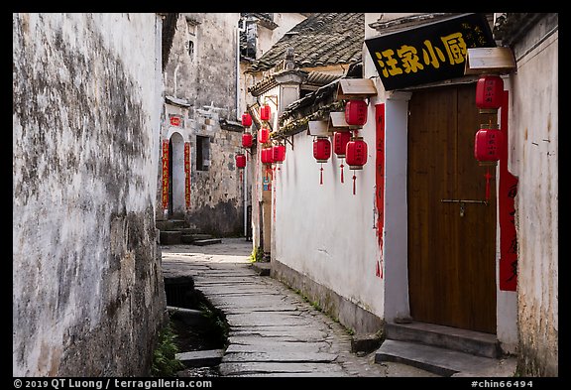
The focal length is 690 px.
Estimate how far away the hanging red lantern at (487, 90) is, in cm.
581.2
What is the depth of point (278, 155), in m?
13.758
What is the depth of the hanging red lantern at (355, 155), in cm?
821.9
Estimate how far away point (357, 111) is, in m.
8.102
